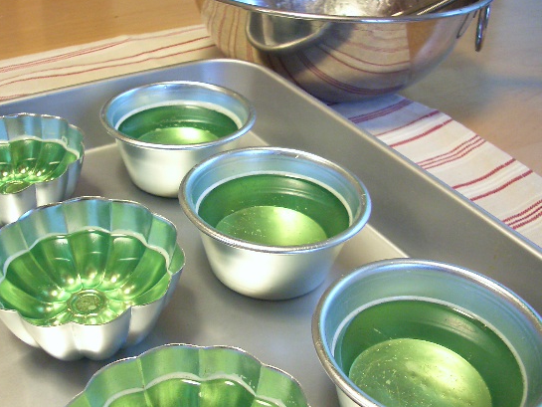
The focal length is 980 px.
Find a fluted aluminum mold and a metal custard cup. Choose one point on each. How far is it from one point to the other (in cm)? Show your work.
Fluted aluminum mold: at (83, 275), depth: about 44.0 cm
Metal custard cup: at (272, 259), depth: about 41.0 cm
Offset across the image: about 8.4 cm
Depth offset = 44.0 - 41.0 = 3.0 cm
Distance = sqrt(offset across the image^2 + depth offset^2) = sqrt(8.4^2 + 3.0^2) = 8.9 cm
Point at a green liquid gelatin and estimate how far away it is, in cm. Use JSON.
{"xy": [431, 363], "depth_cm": 38.9}
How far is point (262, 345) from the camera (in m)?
0.419
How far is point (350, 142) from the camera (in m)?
0.487
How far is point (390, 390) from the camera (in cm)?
37.6
